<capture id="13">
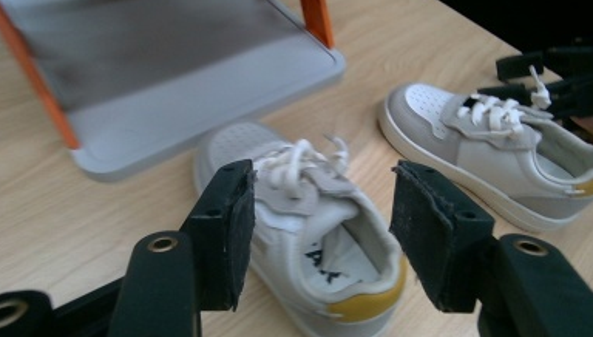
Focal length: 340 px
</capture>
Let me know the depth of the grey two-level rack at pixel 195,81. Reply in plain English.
Maybe 27.9 centimetres.
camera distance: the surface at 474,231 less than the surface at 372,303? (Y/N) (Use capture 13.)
Y
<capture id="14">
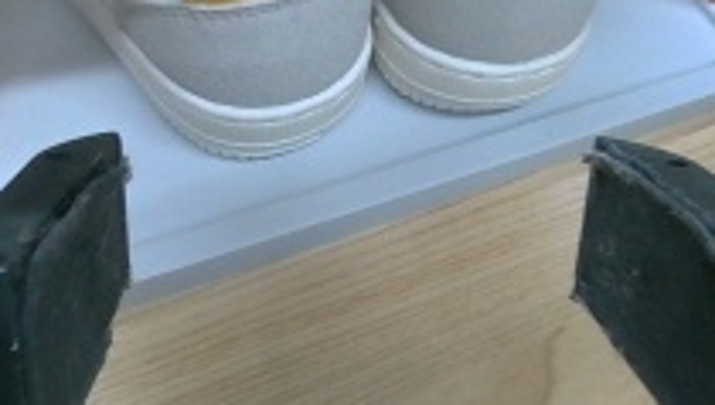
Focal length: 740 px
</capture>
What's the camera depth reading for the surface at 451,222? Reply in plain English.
20.0 centimetres from the camera.
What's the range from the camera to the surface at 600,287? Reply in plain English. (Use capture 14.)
I'd estimate 9.9 centimetres.
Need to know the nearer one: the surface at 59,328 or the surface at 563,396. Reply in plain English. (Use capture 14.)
That would be the surface at 59,328.
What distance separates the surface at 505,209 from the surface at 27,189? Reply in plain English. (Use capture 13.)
Approximately 33.6 centimetres.
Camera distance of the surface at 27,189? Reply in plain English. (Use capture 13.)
21.3 centimetres from the camera.
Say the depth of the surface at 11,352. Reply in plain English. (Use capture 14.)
Around 6.8 centimetres.
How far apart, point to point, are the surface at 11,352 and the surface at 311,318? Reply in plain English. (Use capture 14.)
Estimated: 11.6 centimetres.
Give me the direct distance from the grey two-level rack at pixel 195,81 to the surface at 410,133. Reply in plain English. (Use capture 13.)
roughly 18.1 centimetres
